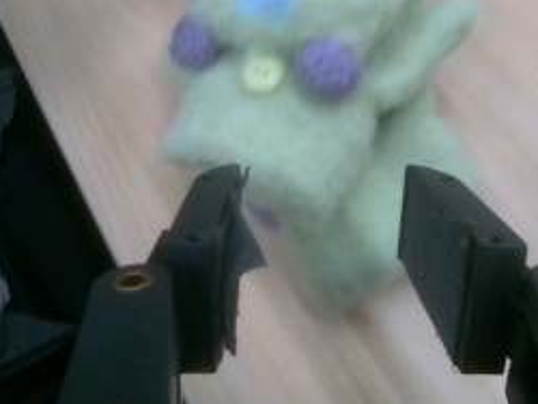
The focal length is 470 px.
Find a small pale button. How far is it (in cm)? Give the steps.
Pixel: (265, 67)
Edges: (256, 94), (269, 53)
Apparent size = √((269 - 256)² + (94 - 53)²) = 43 px
Real size ≈ 1.2 cm
Depth = focal length · real size / apparent size = 470 · 1.2 / 43 = 13.1 cm
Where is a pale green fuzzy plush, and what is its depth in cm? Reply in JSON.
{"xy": [326, 149], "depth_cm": 12.1}
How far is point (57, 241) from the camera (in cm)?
24.1
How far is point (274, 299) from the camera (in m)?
0.143
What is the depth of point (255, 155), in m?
0.116
